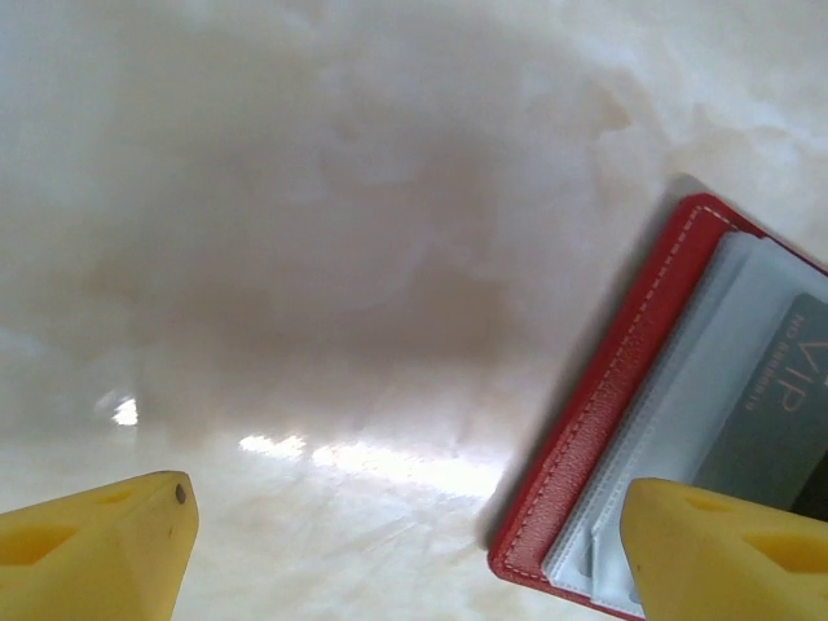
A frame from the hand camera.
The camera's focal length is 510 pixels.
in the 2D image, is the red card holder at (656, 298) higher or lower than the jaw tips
higher
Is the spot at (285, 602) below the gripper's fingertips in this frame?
yes
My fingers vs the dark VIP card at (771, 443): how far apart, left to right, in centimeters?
8.8 cm to the right
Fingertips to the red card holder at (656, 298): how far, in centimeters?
approximately 7.3 cm
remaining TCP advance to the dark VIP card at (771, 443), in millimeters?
approximately 28 mm
